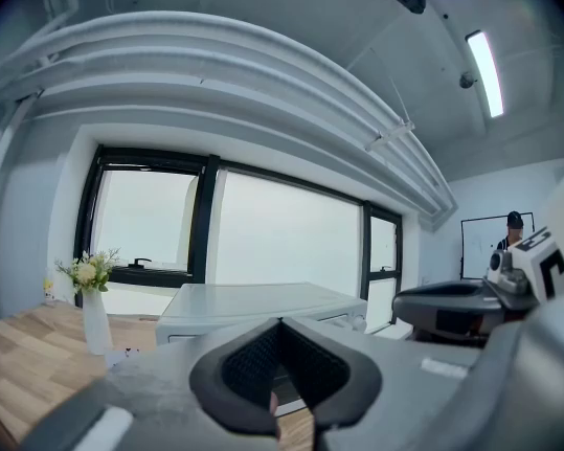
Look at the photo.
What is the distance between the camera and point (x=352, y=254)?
~164 cm.
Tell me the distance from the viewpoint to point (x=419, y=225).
~190 cm.
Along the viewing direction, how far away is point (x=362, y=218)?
~174 cm.
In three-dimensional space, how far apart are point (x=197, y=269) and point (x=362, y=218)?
~174 cm.
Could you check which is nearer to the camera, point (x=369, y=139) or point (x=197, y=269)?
Point (x=197, y=269).
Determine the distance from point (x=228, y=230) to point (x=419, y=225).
~250 cm.
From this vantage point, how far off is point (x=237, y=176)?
~121 cm.
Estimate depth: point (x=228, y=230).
~114 cm.
